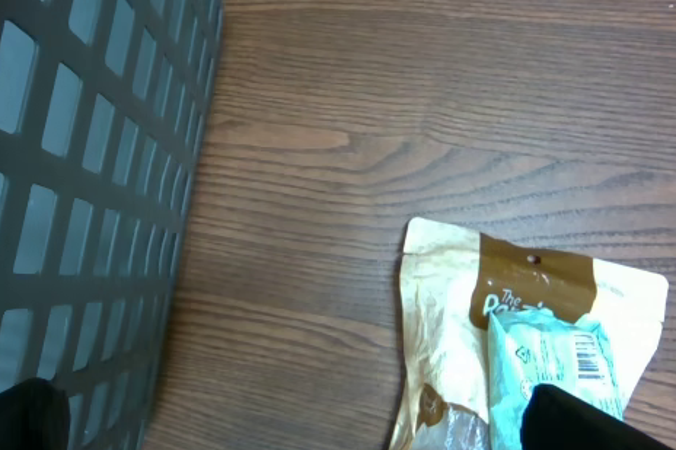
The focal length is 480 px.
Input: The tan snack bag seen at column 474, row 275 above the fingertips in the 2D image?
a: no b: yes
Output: b
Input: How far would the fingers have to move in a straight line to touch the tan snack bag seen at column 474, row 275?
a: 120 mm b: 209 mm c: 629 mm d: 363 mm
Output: b
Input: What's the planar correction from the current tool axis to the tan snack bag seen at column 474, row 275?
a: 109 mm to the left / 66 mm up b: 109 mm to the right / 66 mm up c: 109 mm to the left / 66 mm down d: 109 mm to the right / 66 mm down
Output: d
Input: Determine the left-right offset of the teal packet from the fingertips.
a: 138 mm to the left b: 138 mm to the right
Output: b
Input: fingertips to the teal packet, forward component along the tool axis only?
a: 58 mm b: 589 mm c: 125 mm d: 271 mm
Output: c
